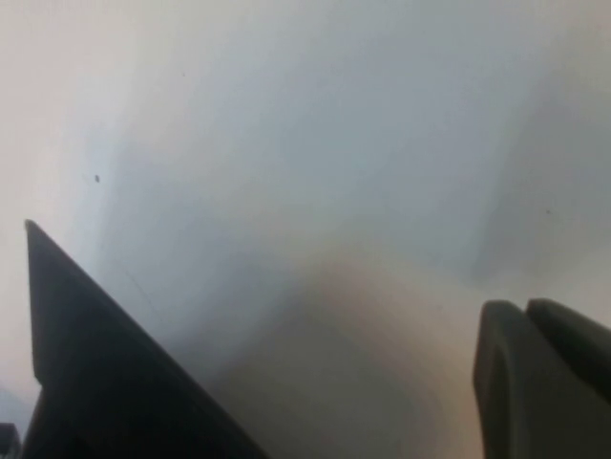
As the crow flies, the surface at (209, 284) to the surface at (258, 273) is 1.2 inches.
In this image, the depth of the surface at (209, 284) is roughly 10.3 inches.
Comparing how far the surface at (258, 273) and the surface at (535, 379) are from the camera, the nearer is the surface at (535, 379).
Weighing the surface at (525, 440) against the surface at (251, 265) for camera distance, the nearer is the surface at (525, 440).
